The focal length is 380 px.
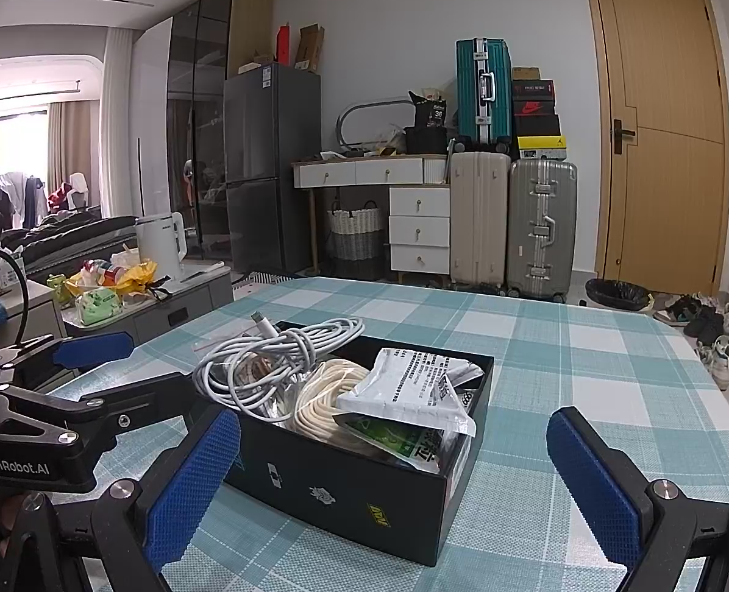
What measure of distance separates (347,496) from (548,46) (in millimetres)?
2490

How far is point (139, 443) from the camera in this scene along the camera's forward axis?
25.4 centimetres

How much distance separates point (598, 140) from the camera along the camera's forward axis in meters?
1.766

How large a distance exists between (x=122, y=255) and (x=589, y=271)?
2410 mm

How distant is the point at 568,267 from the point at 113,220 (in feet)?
7.974

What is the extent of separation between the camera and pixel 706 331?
1140mm

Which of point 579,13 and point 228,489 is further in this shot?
point 579,13

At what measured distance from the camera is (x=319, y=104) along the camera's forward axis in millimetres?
2445

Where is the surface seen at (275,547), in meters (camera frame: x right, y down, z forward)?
(-0.054, 0.142, 0.174)

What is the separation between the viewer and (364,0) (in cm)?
207.8

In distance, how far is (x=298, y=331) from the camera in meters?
0.240

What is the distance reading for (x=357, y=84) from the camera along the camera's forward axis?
2315mm

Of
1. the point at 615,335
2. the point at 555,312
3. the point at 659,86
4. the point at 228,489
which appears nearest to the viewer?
the point at 228,489

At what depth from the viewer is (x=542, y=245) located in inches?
65.88

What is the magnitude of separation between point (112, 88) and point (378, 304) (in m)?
3.818

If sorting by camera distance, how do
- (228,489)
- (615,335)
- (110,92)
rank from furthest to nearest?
1. (110,92)
2. (615,335)
3. (228,489)

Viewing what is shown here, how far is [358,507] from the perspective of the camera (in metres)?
0.165

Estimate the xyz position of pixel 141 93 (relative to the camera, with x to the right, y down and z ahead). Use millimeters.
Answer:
(-2138, -1899, 2676)

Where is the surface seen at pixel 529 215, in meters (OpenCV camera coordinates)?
(0.801, -0.400, 1.673)

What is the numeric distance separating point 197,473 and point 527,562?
178 mm

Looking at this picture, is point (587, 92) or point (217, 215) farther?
point (217, 215)

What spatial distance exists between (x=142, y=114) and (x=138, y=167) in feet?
1.654
